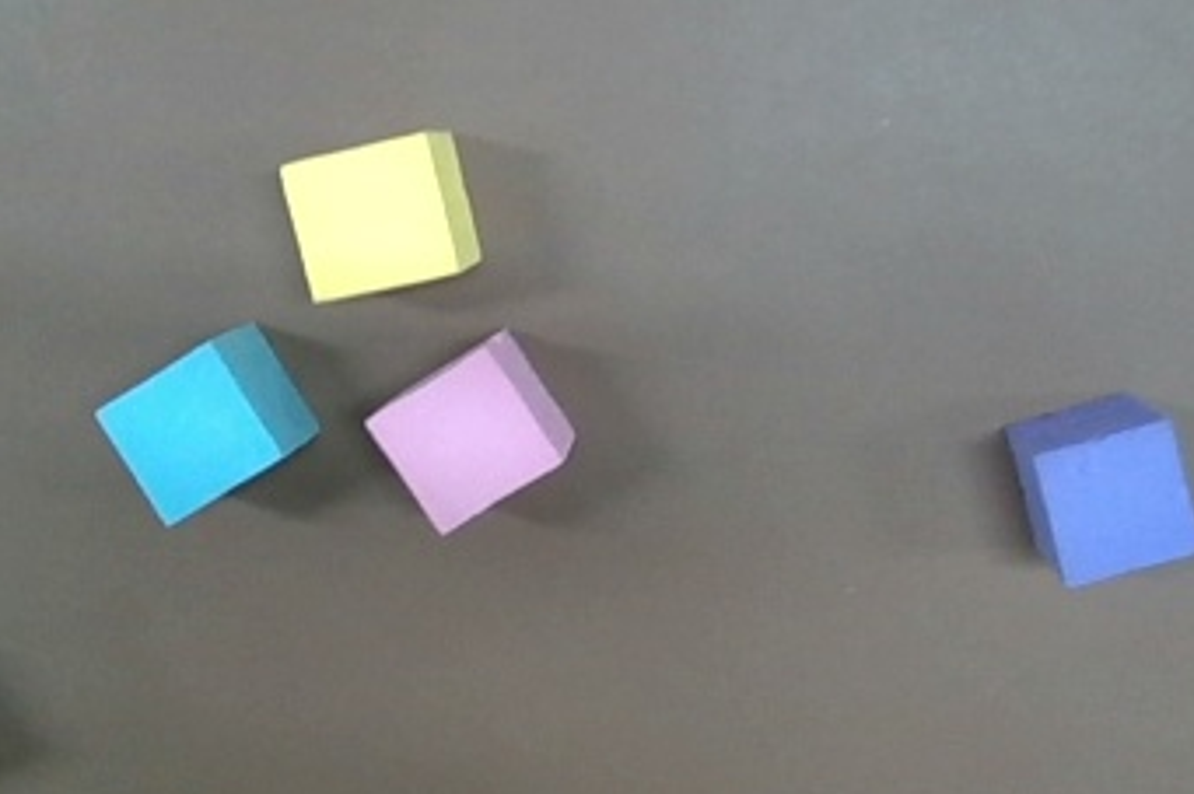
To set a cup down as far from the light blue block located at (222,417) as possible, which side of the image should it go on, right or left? Right.
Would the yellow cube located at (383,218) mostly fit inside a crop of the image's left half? Yes.
